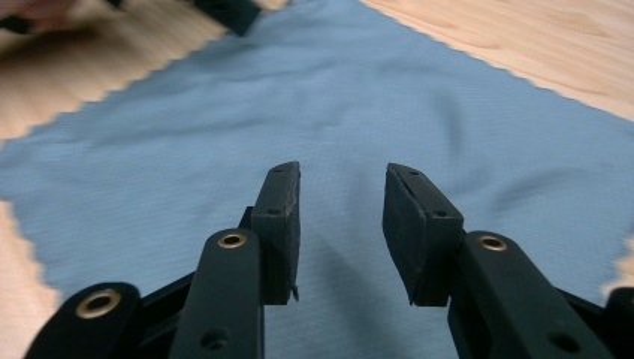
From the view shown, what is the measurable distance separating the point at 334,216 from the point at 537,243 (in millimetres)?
86

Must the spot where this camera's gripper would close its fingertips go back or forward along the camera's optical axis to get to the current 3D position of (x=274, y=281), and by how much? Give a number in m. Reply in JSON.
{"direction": "back", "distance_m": 0.039}

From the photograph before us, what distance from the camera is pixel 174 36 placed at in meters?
0.218

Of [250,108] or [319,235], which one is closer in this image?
[319,235]

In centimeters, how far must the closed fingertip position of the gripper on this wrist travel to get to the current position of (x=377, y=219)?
3.6

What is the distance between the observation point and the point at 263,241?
72mm

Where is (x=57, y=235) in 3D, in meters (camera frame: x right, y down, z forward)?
(-0.111, 0.024, 0.138)

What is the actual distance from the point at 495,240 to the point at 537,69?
18.1 centimetres

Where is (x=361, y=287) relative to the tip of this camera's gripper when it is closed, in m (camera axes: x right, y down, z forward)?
(0.008, 0.035, 0.013)

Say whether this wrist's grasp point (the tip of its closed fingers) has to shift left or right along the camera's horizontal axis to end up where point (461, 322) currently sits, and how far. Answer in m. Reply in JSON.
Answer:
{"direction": "right", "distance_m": 0.021}

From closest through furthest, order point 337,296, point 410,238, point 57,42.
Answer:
point 410,238
point 337,296
point 57,42

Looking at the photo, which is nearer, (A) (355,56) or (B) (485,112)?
(B) (485,112)

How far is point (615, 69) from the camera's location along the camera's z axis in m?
0.197

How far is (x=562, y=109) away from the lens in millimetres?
178

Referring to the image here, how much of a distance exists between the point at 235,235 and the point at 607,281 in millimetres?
146

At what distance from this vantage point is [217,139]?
0.548 ft

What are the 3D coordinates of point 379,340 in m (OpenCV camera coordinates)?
(0.022, 0.057, 0.115)

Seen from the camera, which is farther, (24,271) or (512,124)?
(512,124)

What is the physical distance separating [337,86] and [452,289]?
0.142m

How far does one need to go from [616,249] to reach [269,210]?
14.9cm

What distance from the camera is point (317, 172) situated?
0.155 meters

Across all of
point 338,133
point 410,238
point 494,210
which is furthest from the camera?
point 338,133

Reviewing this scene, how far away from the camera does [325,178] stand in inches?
6.05

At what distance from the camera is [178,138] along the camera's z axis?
168mm

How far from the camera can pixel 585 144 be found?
0.540 ft

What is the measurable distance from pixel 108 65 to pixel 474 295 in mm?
232

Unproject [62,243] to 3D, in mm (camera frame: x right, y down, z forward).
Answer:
(-107, 27, 136)
